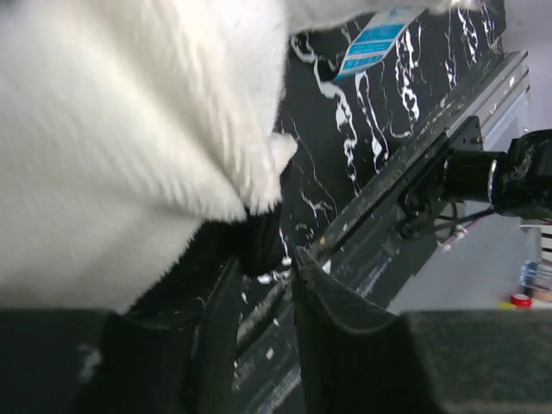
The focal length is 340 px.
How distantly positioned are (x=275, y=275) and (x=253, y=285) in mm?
23

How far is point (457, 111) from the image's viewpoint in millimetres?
441

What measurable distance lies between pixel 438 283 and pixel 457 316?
0.50m

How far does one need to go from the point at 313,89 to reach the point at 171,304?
0.24 m

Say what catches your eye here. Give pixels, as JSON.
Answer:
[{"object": "furry pillowcase", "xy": [129, 130]}]

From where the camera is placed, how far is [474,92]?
1.531 ft

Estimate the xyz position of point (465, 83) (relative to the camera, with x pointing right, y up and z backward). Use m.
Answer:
(0.261, 0.168, -0.445)

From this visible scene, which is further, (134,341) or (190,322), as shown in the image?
(190,322)

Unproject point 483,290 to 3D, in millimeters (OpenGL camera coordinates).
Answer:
(374, -142, -585)

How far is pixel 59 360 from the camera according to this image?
0.03 m

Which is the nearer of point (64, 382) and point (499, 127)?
point (64, 382)

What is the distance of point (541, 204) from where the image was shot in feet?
1.07

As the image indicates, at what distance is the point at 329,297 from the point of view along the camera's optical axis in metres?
0.09

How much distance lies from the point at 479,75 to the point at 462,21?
8.8 cm

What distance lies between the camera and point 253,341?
0.29 meters

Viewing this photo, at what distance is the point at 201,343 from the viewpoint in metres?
0.07

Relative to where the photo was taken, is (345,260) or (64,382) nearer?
(64,382)

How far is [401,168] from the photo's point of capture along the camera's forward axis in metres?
0.38
